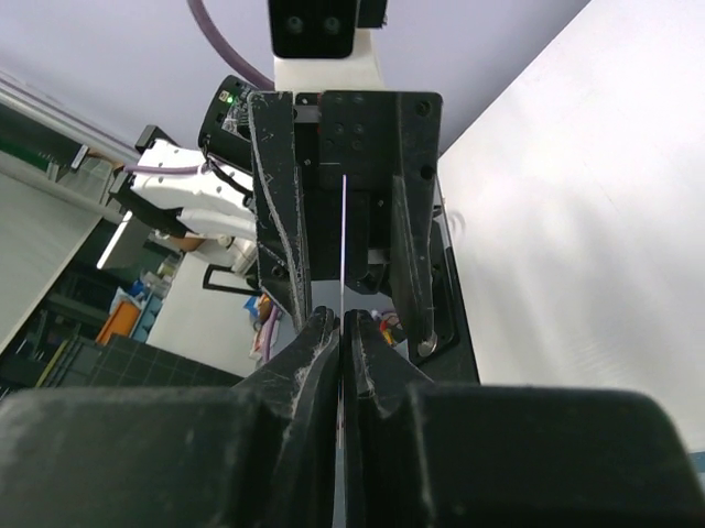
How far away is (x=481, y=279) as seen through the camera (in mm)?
445

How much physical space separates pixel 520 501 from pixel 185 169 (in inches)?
18.00

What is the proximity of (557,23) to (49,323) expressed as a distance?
3.052 m

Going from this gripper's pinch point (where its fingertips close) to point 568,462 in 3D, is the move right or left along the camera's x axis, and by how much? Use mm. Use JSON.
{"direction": "right", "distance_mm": 18}

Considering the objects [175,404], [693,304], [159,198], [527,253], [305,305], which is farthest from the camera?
[159,198]

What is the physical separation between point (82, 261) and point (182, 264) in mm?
823

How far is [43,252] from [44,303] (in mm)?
324

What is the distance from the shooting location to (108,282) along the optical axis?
2867mm

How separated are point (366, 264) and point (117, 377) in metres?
2.088

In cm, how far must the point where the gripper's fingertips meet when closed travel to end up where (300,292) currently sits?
2.8

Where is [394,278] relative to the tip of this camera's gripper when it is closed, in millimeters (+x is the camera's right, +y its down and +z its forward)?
(24, -10, 60)

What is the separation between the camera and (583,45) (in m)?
0.477

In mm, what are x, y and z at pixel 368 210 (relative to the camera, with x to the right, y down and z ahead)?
(10, -26, 228)

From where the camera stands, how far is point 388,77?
0.643 meters

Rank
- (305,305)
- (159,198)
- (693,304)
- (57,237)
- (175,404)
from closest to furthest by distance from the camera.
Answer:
(175,404)
(305,305)
(693,304)
(159,198)
(57,237)

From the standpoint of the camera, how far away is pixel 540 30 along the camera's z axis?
580mm

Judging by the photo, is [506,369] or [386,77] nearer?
[506,369]

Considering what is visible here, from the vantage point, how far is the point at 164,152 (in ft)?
1.518

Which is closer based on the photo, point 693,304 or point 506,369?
point 693,304

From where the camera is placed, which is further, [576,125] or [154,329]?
[154,329]

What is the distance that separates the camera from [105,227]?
2.969 m

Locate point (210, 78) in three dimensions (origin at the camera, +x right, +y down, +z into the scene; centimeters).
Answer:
(-19.6, -25.7, 60.6)

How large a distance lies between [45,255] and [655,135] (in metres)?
3.220

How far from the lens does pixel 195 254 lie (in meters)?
2.528

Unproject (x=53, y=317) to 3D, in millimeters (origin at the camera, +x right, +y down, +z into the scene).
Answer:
(-1843, 353, 2661)

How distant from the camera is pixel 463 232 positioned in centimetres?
51.3

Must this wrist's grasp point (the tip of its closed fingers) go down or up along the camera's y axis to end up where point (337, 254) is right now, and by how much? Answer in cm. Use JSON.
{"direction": "up", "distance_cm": 2.2}
